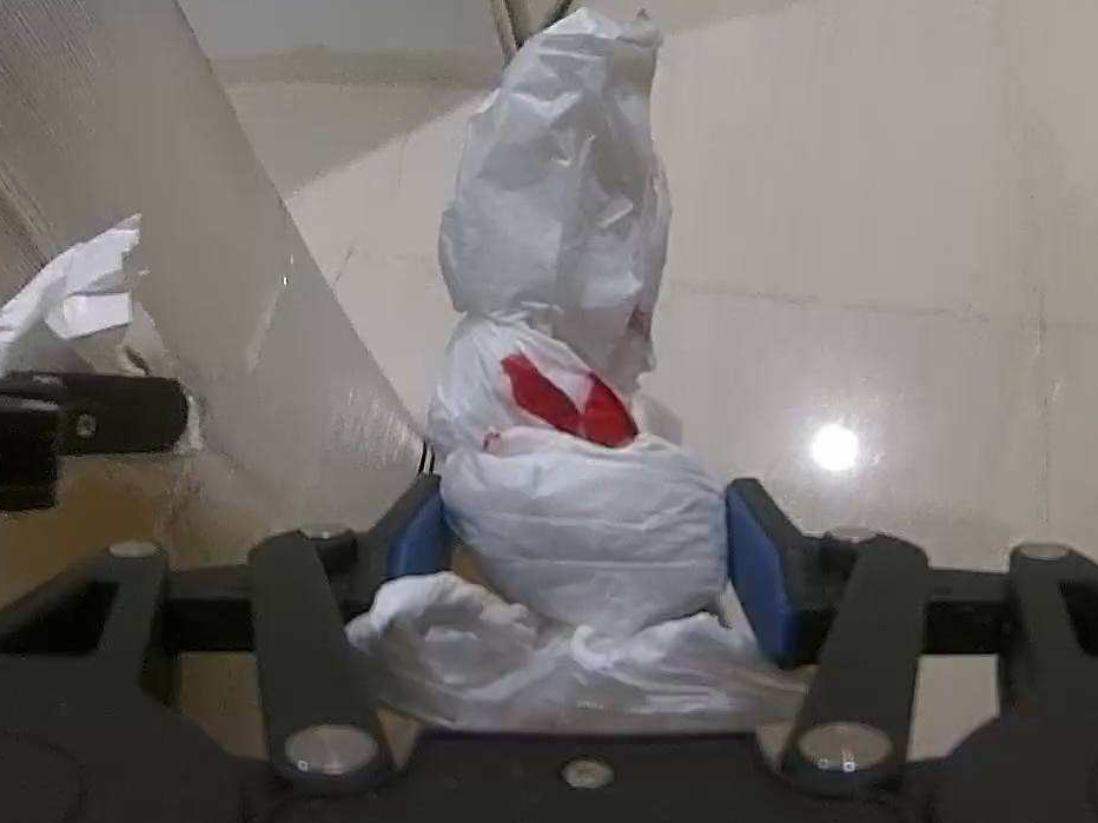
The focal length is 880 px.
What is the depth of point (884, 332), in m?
0.868
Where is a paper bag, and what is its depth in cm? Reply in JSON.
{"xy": [65, 306], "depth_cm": 18.3}
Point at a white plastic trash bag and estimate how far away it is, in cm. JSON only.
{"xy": [577, 312], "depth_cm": 15.6}
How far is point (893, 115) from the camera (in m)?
1.051
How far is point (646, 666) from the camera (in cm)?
11.1
